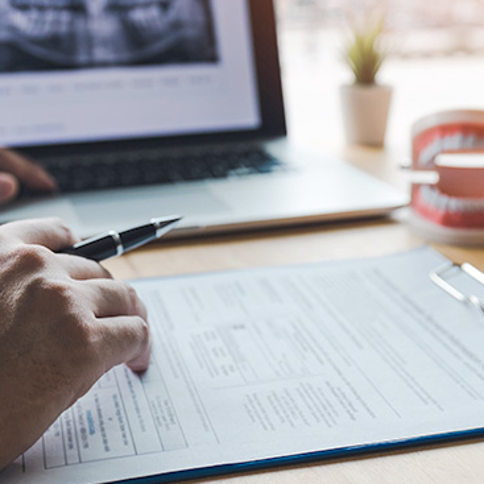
Tell me the distance from the viewpoint to the black pen at (x=119, y=240). -> 17.7 inches
Is the laptop keyboard nearer to the camera than the white form paper, or the other way round? -> the white form paper
Measure the straight-line distance from the black pen at (x=119, y=240) to the laptop at (x=100, y=61). -> 10.7 inches
Is the spot at pixel (x=53, y=459) farther from the camera than the spot at pixel (x=207, y=103), or is it the other way around? -> the spot at pixel (x=207, y=103)
Check whether the spot at pixel (x=327, y=389) lies at a greater depth than the spot at pixel (x=67, y=129). Answer yes or no. -> no
